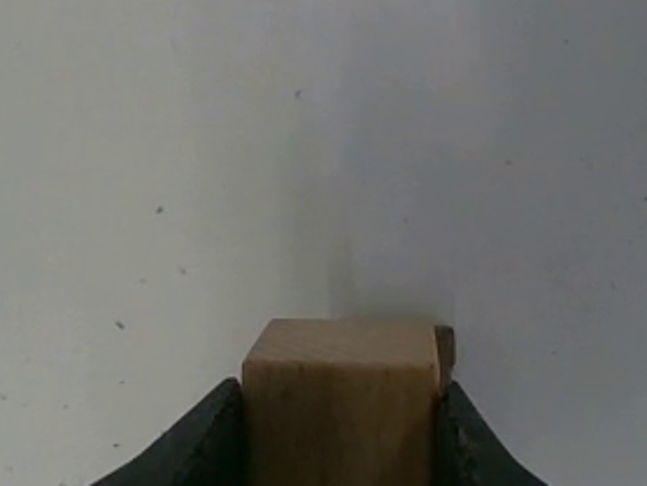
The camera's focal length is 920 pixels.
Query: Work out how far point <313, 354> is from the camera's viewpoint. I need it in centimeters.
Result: roughly 14.3 cm
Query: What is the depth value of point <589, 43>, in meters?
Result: roughly 0.201 m
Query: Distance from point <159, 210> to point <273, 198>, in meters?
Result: roughly 0.030 m
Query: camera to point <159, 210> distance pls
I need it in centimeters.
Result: roughly 23.3 cm
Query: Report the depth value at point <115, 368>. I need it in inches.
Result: roughly 9.4 in
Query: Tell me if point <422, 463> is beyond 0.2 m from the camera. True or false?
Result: false
